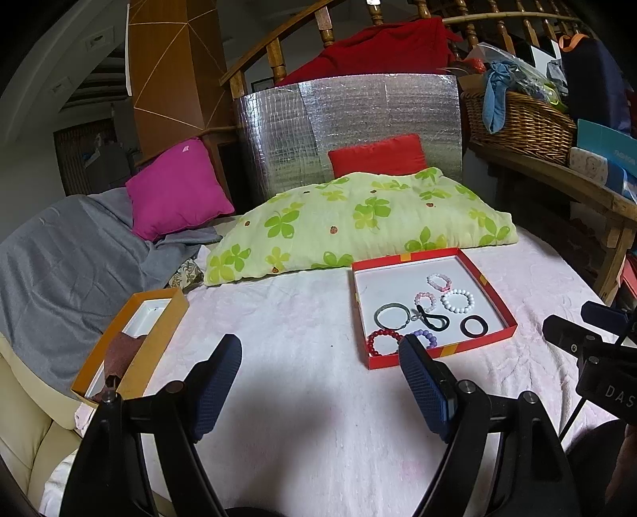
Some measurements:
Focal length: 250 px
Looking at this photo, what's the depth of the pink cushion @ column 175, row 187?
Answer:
The camera is 0.726 metres from the pink cushion @ column 175, row 187.
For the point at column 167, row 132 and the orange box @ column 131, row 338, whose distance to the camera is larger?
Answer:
Looks like the point at column 167, row 132.
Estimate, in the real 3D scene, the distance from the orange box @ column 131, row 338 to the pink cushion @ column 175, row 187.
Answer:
That's roughly 0.552 metres.
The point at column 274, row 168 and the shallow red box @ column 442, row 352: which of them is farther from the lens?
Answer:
The point at column 274, row 168 is farther.
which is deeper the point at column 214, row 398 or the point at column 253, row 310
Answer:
The farther one is the point at column 253, row 310.
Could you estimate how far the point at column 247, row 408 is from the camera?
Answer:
Depth: 0.315 metres.
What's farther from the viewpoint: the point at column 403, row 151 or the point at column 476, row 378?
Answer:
The point at column 403, row 151 is further.
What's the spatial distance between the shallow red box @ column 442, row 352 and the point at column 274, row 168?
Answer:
Close to 1.043 metres.
